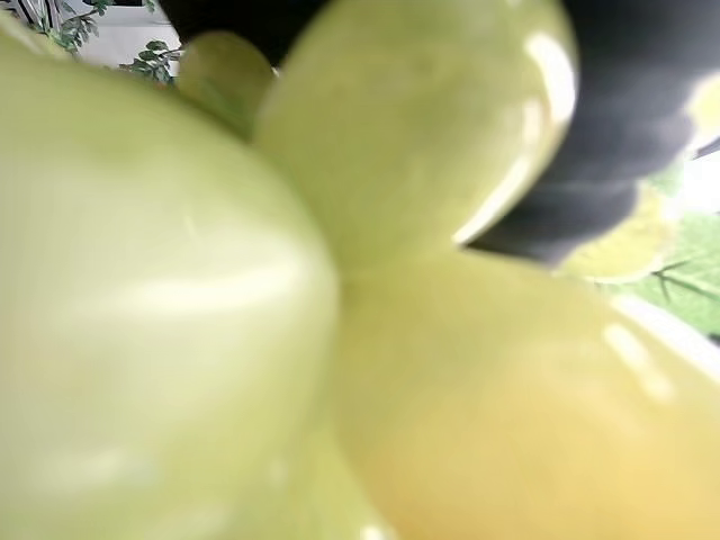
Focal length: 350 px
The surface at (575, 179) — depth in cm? 9.9 cm
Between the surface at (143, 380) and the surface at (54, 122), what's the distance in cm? 5.1 cm
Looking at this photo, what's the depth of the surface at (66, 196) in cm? 6.2 cm
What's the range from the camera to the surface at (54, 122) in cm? 6.5 cm
